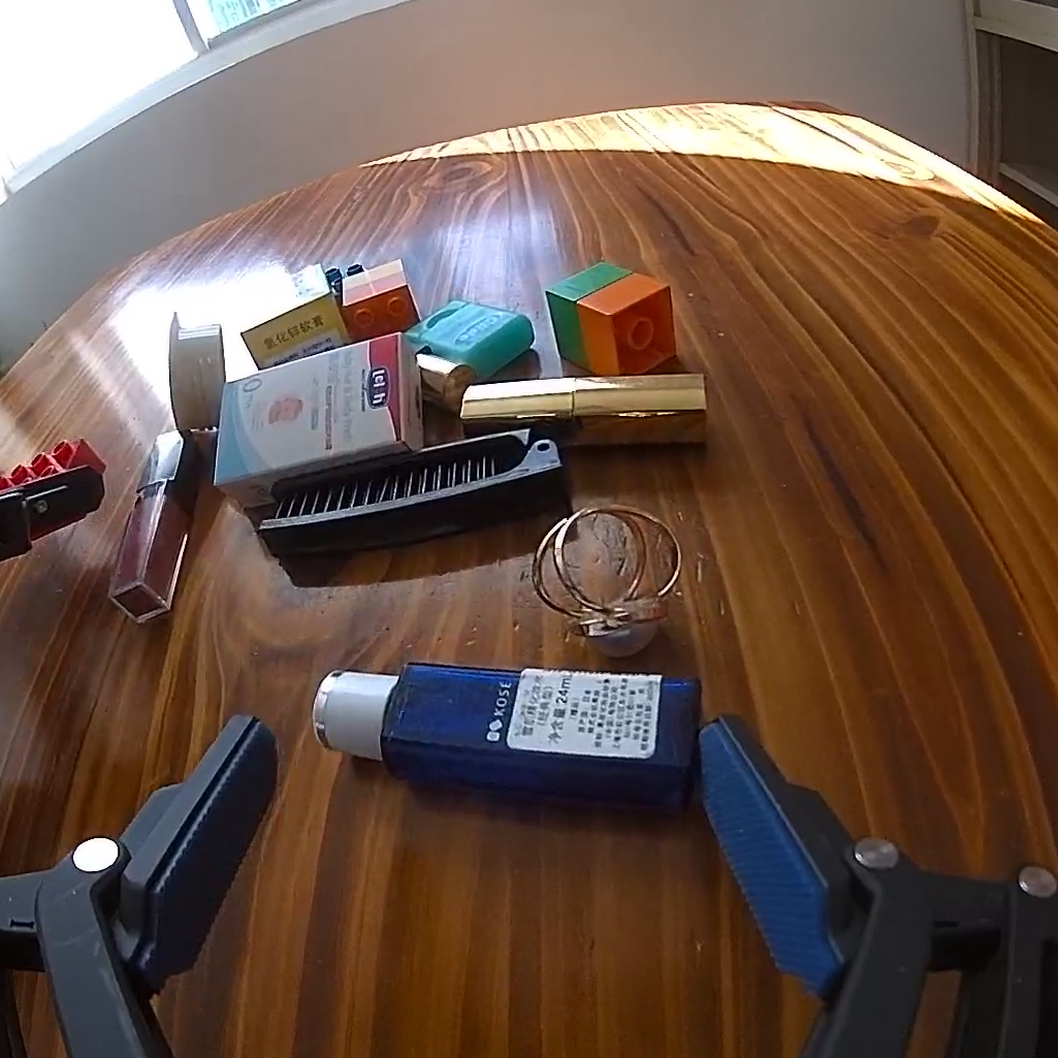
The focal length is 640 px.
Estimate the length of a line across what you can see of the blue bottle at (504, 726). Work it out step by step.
Real span ~ 2.6 cm
Edges: (498, 789), (510, 670)
Apparent span = sqrt((510 - 498)**2 + (789 - 670)**2) = 120 px
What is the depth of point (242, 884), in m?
0.138
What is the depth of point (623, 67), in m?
0.916
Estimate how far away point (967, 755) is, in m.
0.111
